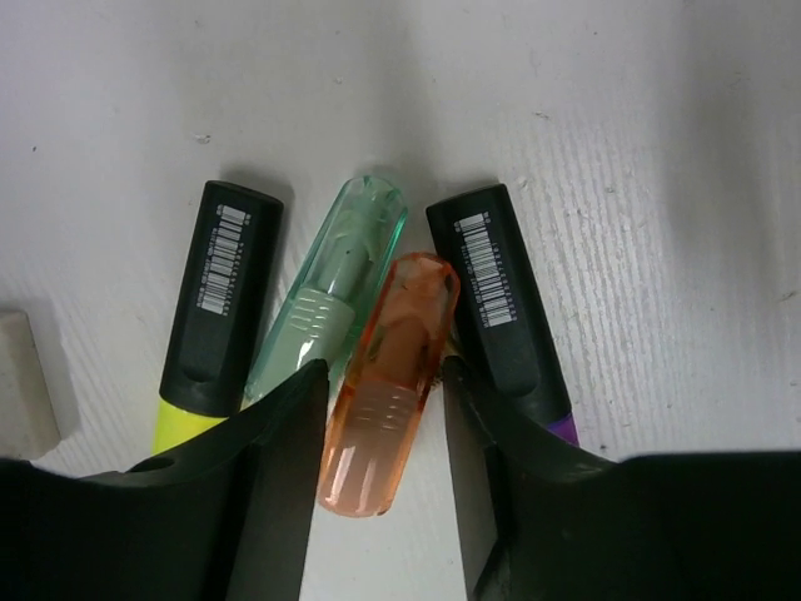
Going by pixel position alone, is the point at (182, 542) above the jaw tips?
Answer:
No.
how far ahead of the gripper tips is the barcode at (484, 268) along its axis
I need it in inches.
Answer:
Roughly 0.6 in ahead of the tips.
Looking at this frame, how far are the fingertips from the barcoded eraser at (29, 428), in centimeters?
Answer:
Estimated at 13.3 cm.
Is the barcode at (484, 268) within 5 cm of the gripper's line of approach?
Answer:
Yes.
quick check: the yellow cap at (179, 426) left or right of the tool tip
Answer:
I'd say left.
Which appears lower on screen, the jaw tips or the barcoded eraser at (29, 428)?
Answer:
In the picture, the barcoded eraser at (29, 428) appears lower than the jaw tips.
